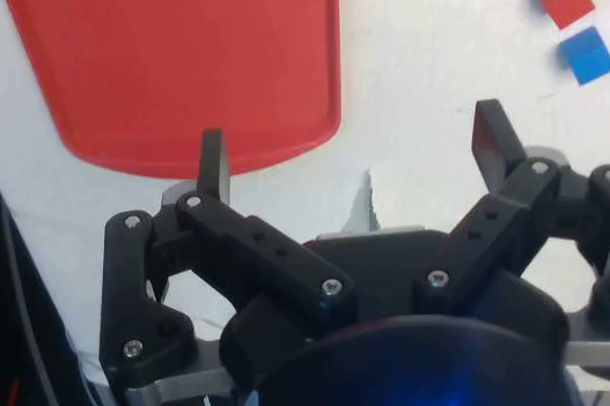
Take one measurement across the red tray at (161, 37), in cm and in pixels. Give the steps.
Real span: about 25.9 cm
Edge pixels: (29, 56), (338, 56)
Apparent span = 338 - 29 = 309 px
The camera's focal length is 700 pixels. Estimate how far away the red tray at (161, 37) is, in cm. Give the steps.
Distance from the camera = focal length * real span / apparent span = 700 * 25.9 / 309 = 58.7 cm
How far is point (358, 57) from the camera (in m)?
0.600
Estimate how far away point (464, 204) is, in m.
0.719
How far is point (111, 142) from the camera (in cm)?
67.0
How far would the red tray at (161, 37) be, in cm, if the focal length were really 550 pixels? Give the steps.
Distance from the camera = focal length * real span / apparent span = 550 * 25.9 / 309 = 46.1 cm
